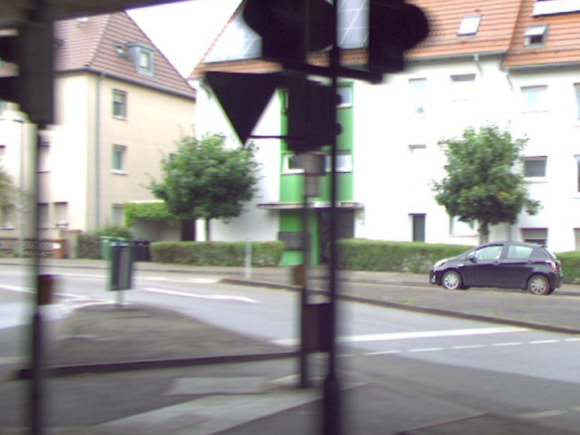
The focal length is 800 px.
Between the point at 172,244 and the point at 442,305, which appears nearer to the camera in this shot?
the point at 442,305

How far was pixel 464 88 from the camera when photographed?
32.5 m

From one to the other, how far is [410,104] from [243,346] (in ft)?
83.2

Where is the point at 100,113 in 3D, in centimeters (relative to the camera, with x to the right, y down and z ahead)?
(-961, -509, 4250)

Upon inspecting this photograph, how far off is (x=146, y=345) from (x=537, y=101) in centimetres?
2507

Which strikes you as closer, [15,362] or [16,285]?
[15,362]

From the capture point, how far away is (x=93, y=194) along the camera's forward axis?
4200cm

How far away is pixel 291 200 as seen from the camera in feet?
117

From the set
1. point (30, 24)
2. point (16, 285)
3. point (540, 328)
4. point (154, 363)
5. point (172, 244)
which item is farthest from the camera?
point (172, 244)

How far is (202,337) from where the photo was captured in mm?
10272

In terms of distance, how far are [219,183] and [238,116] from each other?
1030 inches

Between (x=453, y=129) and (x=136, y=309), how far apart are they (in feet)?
70.8

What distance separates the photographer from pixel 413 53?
3640mm

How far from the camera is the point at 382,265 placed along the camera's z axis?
29665 mm

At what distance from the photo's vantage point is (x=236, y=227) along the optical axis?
121 ft

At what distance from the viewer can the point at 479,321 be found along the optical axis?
43.2ft

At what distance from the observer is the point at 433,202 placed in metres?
32.7

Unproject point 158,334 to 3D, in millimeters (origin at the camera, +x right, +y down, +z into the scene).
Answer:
(-1660, 1455, 10519)

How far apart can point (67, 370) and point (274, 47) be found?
5.92 m

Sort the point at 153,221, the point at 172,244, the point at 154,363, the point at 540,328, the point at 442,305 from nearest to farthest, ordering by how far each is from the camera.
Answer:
1. the point at 154,363
2. the point at 540,328
3. the point at 442,305
4. the point at 172,244
5. the point at 153,221

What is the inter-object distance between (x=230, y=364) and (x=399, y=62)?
5.79 metres

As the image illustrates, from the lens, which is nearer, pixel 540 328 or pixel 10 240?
pixel 540 328

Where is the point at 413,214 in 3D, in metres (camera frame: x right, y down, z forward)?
(5.27, -0.12, 33.34)
